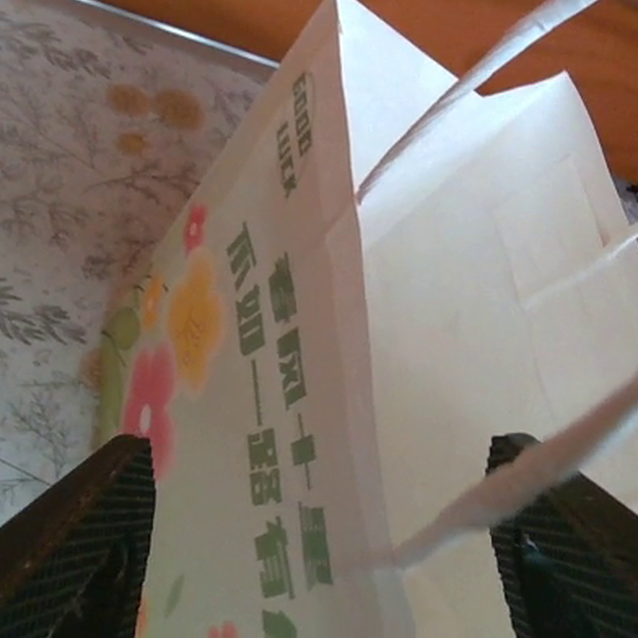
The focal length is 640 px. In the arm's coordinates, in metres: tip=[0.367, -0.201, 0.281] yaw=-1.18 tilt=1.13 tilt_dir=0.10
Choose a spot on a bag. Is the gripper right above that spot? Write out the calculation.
Bag: pixel (318, 409)
Spot straight below the gripper: (20, 595)
Offset right in the picture ≈ 0.026 m
Offset up in the picture ≈ 0.026 m
Picture right, in the arm's axes = (cos(yaw), sin(yaw)) = (cos(-1.18), sin(-1.18)) = (0.381, -0.925)
Picture up, in the arm's axes = (-sin(yaw), cos(yaw)) = (0.925, 0.381)
Move = offset right · picture right + offset up · picture up = 0.026 · (0.381, -0.925) + 0.026 · (0.925, 0.381) = (0.034, -0.014) m
New position = tip + move = (0.367, -0.201) + (0.034, -0.014) = (0.401, -0.215) m
Distance to move = √(0.034² + (-0.014)²) = 0.037 m
Lined up (within 0.02 m)? 0.037 ≥ 0.02, so no
